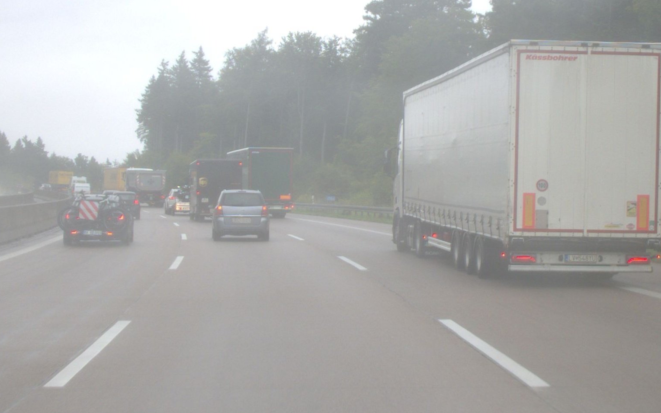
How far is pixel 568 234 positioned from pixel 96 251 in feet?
61.4

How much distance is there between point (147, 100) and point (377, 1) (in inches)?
661

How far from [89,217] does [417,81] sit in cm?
1750

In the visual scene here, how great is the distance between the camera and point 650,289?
22984 millimetres

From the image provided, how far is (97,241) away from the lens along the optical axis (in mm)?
38786

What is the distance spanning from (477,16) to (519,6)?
0.66m

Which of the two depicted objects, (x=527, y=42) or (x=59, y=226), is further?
(x=59, y=226)

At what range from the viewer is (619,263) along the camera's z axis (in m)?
23.2

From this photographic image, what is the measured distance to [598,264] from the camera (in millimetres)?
23204

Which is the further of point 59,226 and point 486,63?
point 59,226

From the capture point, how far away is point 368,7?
75.4 feet

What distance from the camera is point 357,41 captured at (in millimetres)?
22951

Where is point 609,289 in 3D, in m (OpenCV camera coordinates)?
(4.32, 1.28, 23.00)

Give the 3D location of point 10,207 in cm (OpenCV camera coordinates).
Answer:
(-831, 2, 3839)

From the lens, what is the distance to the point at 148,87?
38.9 metres

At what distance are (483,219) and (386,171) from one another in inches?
180

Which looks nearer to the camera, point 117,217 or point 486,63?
point 486,63

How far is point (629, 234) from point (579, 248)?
805 millimetres

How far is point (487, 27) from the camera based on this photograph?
75.0 feet

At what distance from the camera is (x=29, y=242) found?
126 ft

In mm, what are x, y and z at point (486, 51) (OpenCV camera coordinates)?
(2402, -2369, 22850)
